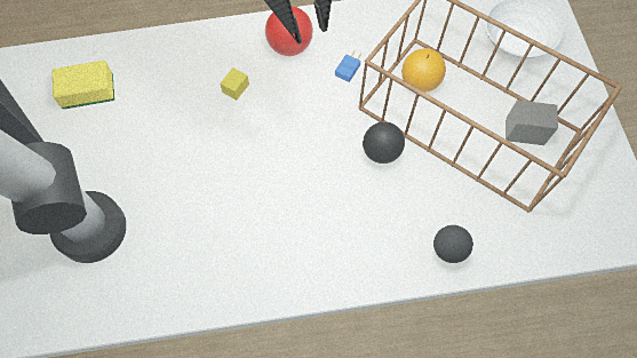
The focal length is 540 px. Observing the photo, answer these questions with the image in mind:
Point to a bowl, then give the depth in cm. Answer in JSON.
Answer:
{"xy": [526, 22], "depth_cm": 100.2}

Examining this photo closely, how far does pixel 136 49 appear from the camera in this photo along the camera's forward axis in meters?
0.984

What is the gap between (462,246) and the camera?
2.533 ft

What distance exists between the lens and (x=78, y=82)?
0.905 m

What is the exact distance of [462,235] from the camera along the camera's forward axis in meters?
0.777

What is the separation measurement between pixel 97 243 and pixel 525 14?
2.716 feet

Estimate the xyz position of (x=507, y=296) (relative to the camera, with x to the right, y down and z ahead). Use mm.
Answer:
(580, 365, 1665)

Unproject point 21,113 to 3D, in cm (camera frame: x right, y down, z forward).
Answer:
(-51.1, -11.1, 91.1)

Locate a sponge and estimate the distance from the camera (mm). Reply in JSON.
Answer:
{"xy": [82, 85], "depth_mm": 903}

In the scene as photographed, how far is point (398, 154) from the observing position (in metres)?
0.850

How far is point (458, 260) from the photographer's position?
78.1cm

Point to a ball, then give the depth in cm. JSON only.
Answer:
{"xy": [453, 244], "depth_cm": 77.2}

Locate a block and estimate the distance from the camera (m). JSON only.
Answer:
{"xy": [531, 122], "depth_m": 0.856}

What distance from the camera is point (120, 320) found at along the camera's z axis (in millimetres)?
774

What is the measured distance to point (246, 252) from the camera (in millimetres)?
821
